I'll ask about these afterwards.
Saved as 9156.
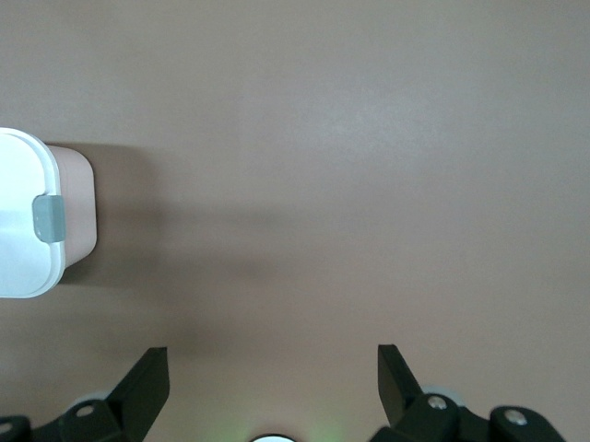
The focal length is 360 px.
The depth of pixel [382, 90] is 59.1 centimeters.
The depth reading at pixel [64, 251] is 50.5 centimeters.
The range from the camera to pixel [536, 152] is 60.1 centimeters.
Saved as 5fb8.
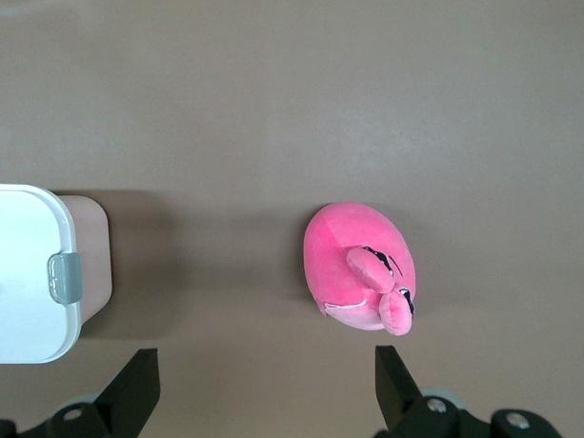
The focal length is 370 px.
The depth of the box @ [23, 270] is 46.1 centimeters.
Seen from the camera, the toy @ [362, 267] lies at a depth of 39.9 centimeters.
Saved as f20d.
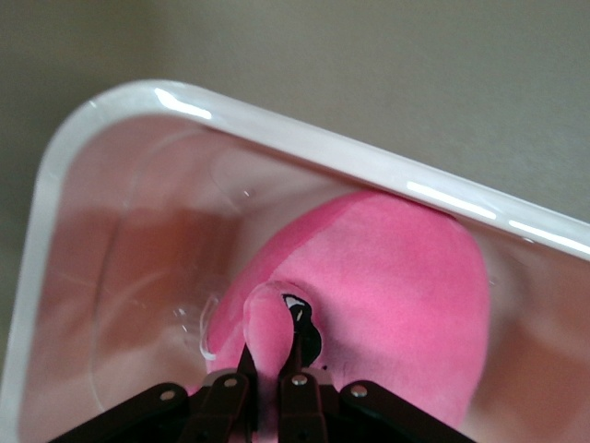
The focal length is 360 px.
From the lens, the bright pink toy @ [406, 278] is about 16.9 centimeters away.
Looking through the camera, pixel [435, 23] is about 24.9 centimeters away.
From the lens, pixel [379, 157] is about 13.8 centimeters away.
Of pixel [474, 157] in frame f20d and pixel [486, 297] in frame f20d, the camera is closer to pixel [486, 297] in frame f20d.
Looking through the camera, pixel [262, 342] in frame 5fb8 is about 62.4 centimeters away.
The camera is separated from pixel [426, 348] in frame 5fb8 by 61.0 centimeters.
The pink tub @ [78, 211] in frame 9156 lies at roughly 55.9 centimeters from the camera.
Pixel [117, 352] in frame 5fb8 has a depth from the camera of 64.1 centimeters.
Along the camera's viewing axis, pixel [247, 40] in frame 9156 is 58.4 centimeters out.
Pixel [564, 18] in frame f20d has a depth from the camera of 24.1 centimeters.
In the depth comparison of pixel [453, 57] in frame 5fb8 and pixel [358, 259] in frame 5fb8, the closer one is pixel [358, 259] in frame 5fb8.
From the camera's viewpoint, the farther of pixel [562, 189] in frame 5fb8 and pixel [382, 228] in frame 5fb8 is pixel [562, 189] in frame 5fb8.
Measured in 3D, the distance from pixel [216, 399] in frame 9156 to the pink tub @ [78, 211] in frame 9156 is 43.1 centimeters.
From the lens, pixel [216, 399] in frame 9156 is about 69.6 centimeters away.
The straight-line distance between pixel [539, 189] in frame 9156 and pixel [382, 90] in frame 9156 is 32.2 centimeters.
